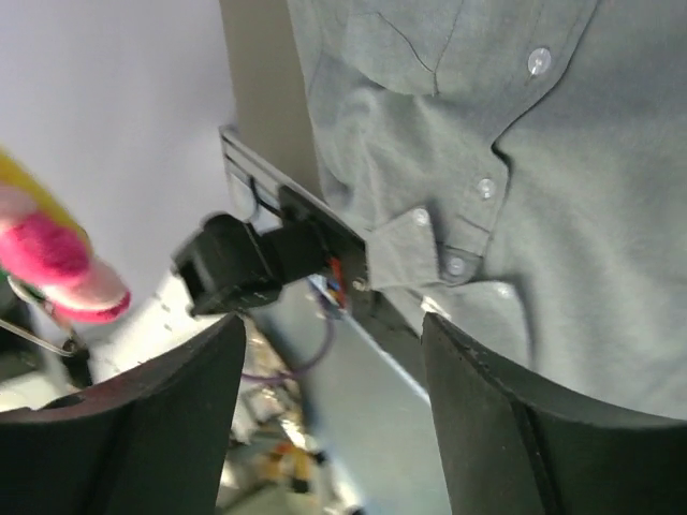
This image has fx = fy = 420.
1. The pale button located at <540, 58> sits toward which compass direction, west or east, if this photo was taken with the camera level and looking south?
West
2. From the wrist camera's view, which side of the pale button located at <540, 58> faces away from the gripper: left or right?
Right
